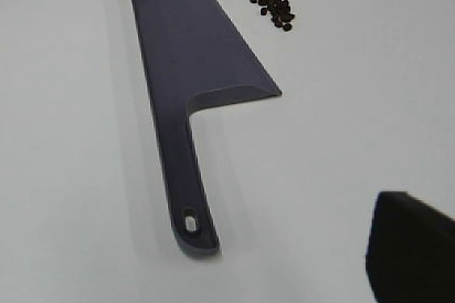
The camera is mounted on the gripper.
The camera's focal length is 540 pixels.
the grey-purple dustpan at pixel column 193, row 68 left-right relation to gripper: right
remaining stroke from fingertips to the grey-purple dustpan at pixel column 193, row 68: 15 inches
